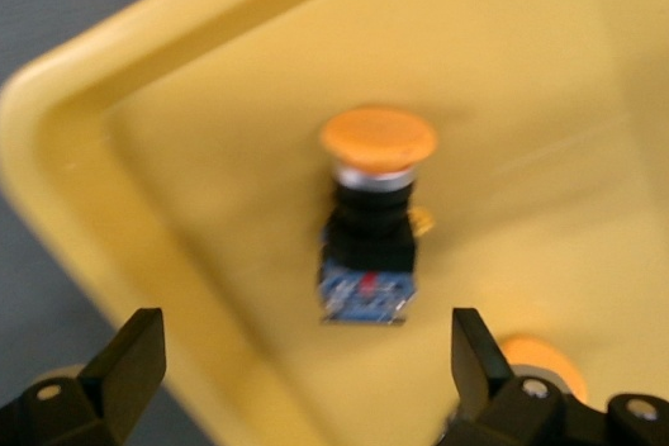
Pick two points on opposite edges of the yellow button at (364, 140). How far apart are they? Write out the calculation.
Physical span ≈ 3.9 cm
Endpoints: (321, 140), (436, 140)
Span in pixels = 436 - 321 = 115 px
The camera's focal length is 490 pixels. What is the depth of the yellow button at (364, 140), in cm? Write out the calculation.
Distance from the camera = focal length × physical span / span in pixels = 490 × 3.9 / 115 = 16.6 cm
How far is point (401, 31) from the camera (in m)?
0.176
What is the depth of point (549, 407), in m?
0.098
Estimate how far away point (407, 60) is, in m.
0.180
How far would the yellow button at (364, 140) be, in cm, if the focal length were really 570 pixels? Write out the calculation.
Distance from the camera = focal length × physical span / span in pixels = 570 × 3.9 / 115 = 19.3 cm
